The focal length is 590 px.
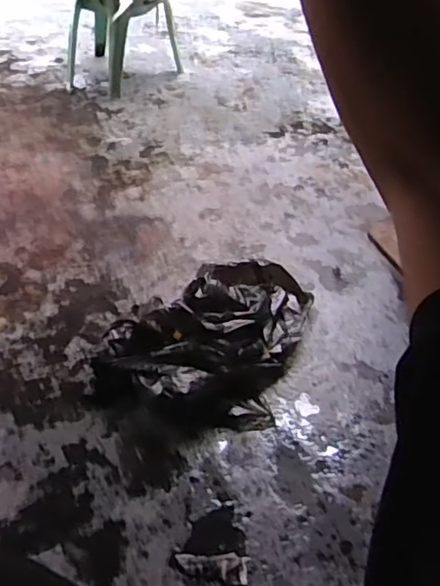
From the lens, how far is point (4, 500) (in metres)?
1.235

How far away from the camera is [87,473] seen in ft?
4.223

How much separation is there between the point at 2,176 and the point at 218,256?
838 millimetres

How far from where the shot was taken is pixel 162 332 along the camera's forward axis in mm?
1399

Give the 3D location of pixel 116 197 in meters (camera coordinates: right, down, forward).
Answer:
(-0.348, -0.325, 1.972)

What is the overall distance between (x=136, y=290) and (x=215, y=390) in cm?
42.9

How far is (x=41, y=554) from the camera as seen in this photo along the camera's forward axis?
116.2 centimetres

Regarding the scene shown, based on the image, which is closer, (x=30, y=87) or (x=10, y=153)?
(x=10, y=153)

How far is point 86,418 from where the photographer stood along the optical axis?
1.383m

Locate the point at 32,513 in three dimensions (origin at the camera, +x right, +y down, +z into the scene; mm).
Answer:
(-370, 433, 1217)

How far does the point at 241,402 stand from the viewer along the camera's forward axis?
1407 millimetres

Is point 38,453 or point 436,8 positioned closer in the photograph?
point 436,8

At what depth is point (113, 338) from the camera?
4.615ft

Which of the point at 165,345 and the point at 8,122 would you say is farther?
the point at 8,122

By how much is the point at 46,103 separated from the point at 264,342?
154.6 centimetres

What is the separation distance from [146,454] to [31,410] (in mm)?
293

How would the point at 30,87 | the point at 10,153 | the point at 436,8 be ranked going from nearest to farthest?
the point at 436,8
the point at 10,153
the point at 30,87

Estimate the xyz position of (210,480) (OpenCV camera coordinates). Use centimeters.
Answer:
(-1.9, 39.3, 128.0)

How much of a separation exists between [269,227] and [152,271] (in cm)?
43.0

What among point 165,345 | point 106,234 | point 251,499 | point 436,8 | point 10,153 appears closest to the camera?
point 436,8

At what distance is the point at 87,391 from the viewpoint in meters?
1.413

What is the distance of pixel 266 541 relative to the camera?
1196 millimetres

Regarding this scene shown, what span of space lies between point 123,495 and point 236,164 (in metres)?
1.286
